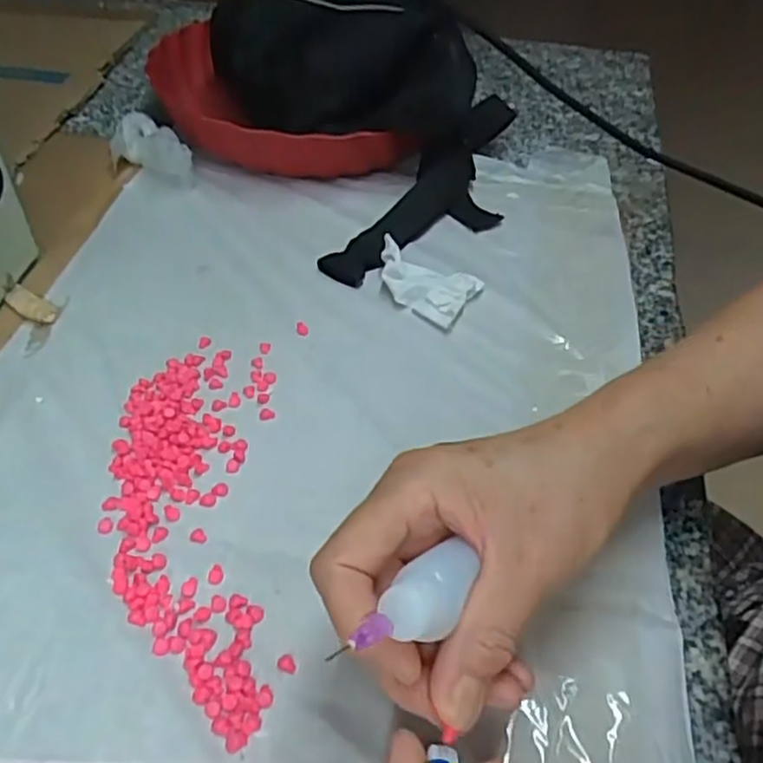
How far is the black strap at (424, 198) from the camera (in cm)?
48.5
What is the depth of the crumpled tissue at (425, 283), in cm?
42.1
